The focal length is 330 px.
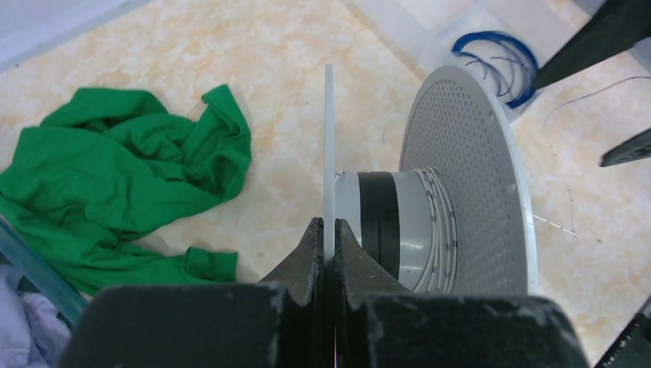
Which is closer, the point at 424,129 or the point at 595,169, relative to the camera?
the point at 424,129

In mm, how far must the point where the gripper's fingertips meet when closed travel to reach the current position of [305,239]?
35

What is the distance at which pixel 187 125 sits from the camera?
0.380 metres

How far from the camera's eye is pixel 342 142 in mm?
418

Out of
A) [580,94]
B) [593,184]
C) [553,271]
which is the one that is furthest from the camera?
[580,94]

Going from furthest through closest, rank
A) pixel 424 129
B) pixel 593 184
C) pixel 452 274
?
pixel 593 184
pixel 424 129
pixel 452 274

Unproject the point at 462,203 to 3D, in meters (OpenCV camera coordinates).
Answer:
(0.061, 0.009, 0.155)

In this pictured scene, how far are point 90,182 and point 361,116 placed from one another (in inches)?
12.07

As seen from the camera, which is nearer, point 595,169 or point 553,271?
point 553,271

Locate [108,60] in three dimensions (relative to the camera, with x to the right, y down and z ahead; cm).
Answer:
(-28.0, -15.6, 41.3)

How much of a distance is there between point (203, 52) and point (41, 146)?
8.33 inches

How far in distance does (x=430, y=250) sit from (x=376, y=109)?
30.5 centimetres

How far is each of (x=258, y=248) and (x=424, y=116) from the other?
9.77 inches

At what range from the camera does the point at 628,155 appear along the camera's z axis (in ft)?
0.574

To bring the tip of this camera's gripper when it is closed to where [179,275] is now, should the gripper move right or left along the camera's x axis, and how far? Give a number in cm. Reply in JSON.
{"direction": "left", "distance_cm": 15.4}

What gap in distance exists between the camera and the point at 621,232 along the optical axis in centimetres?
42.9

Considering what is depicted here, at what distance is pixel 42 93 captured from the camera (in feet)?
1.284

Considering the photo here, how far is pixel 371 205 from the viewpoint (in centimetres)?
16.6

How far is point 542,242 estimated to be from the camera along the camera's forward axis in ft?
1.355

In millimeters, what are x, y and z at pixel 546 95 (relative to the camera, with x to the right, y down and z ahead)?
(313, -129, 476)

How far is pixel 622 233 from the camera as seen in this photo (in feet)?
1.407

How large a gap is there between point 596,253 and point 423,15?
1.310 feet

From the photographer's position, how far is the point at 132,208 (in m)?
0.327

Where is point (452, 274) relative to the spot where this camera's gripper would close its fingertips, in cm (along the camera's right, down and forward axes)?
(5.8, 2.4, 0.9)

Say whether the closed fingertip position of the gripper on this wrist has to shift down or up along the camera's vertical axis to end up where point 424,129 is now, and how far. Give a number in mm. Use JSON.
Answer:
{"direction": "up", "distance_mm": 52}

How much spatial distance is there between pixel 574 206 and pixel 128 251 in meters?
0.530

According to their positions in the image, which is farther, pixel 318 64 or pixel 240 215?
pixel 318 64
